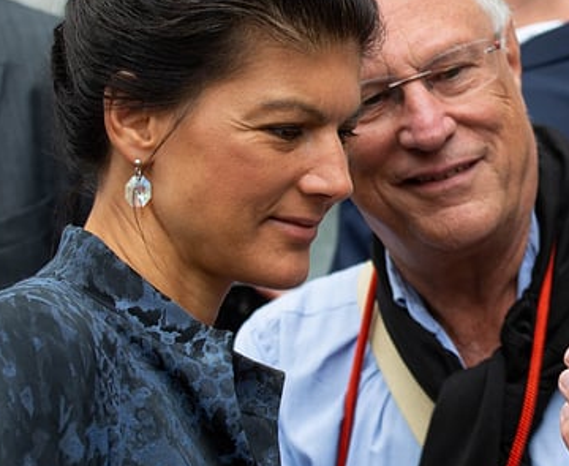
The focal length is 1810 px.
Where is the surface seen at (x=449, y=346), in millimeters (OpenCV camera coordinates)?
(256, 176, 2794)

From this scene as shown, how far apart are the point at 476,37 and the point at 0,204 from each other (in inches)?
47.6

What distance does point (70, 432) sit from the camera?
191cm

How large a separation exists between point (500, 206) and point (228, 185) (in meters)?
0.69

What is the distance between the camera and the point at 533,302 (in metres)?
2.66

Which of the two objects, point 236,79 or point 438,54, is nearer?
point 236,79

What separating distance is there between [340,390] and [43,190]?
1.06 metres

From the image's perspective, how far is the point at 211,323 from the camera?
2240mm

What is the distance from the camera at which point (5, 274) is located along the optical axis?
11.7ft

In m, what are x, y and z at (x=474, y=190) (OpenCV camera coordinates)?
(0.28, -0.06, 2.68)

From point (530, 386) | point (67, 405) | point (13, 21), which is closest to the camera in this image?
point (67, 405)

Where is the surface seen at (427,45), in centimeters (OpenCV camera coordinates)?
(22, -28, 273)

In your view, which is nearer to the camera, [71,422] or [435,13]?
[71,422]

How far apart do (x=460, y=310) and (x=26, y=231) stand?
1.11m

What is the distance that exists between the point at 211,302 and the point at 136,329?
0.52 feet

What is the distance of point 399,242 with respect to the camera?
2802 millimetres

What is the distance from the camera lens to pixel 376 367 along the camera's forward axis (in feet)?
9.23

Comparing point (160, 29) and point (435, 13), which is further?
point (435, 13)

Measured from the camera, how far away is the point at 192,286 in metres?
2.19

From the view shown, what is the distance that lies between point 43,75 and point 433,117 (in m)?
1.25

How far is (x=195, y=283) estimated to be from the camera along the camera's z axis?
219 centimetres

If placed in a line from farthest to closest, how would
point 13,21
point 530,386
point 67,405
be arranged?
point 13,21 → point 530,386 → point 67,405

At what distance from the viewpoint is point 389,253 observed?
2884mm
